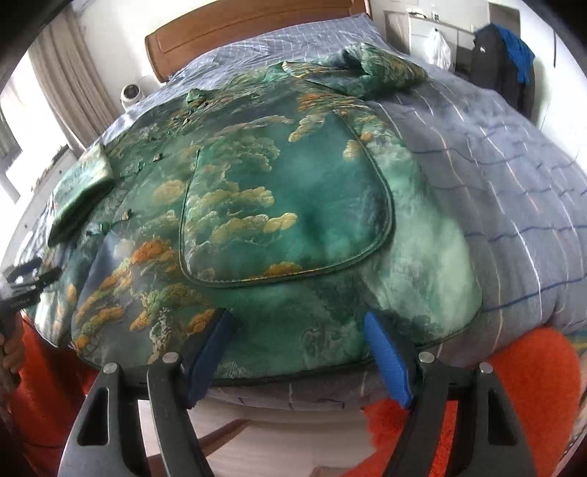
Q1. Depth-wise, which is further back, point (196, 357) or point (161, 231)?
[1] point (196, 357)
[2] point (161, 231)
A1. [2]

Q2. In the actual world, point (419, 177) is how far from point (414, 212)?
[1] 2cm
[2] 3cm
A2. [2]

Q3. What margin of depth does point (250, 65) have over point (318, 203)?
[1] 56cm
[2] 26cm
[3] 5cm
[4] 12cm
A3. [1]

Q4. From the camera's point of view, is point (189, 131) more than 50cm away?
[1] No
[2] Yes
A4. [1]

